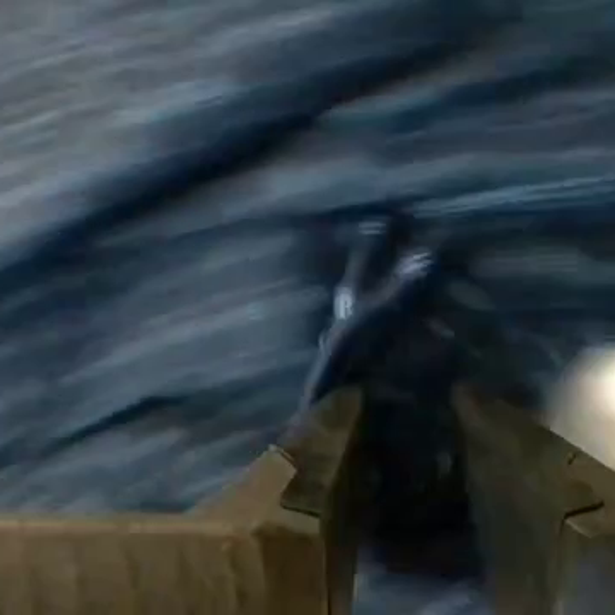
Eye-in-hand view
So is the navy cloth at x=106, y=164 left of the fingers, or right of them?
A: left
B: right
A

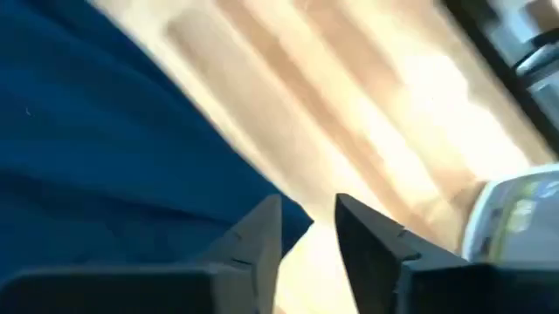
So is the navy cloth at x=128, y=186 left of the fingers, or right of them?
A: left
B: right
A

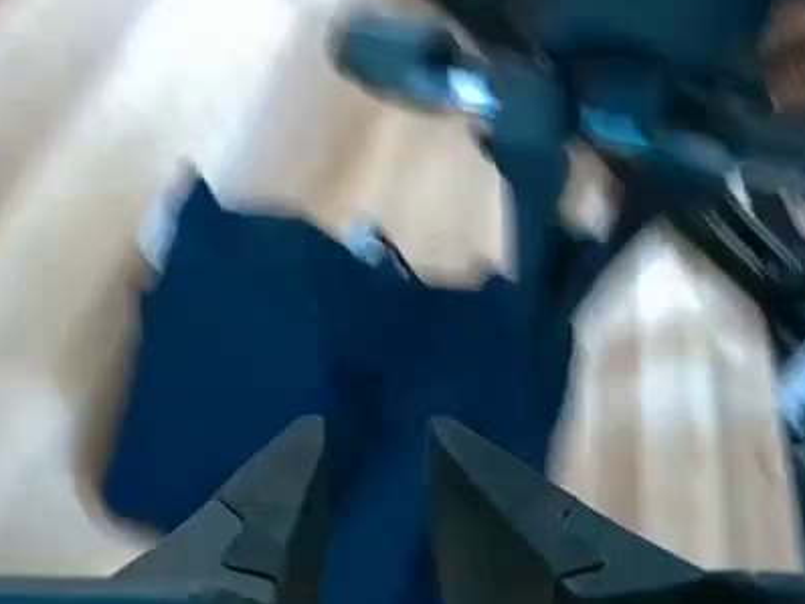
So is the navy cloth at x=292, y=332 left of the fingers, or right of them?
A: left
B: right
A

